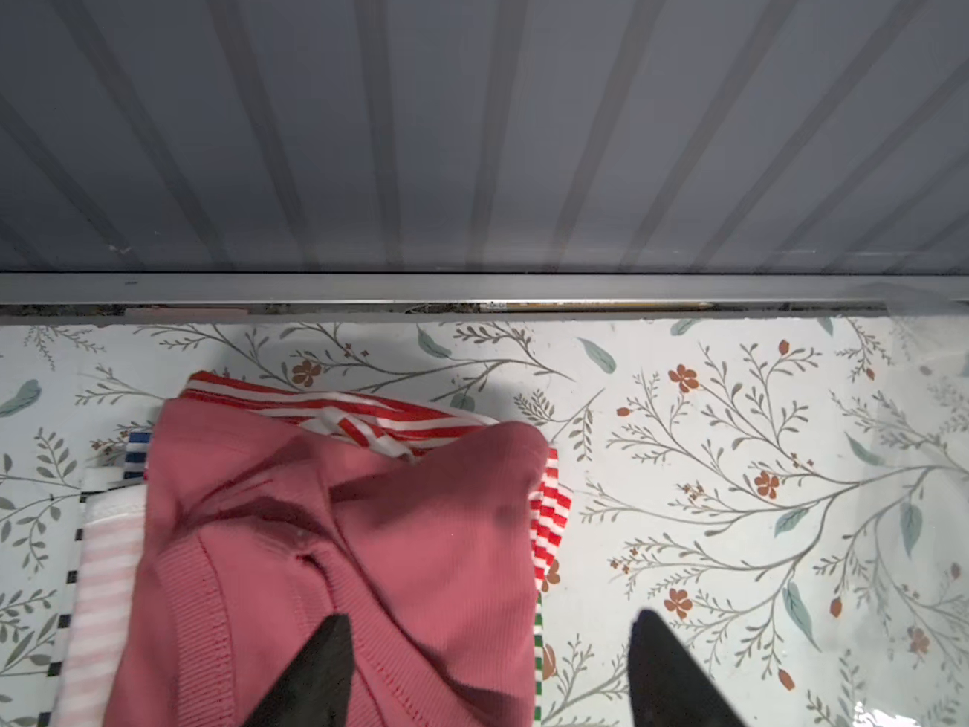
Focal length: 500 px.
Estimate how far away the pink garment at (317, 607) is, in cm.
20.0
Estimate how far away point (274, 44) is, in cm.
20.8
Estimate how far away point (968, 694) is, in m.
0.269
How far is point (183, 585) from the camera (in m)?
0.198
